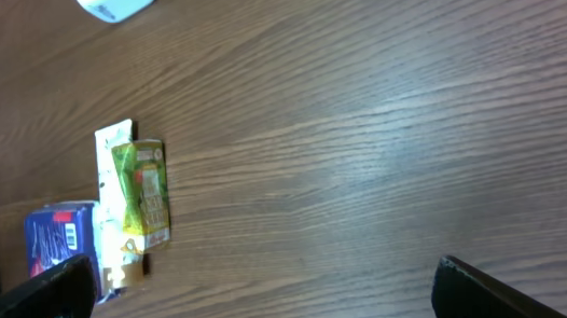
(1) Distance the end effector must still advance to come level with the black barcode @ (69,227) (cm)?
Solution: 29.2
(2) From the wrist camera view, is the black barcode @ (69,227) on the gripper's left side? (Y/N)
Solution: Y
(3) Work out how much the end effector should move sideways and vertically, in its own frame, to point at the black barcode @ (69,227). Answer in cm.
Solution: left: 25.1; down: 21.2
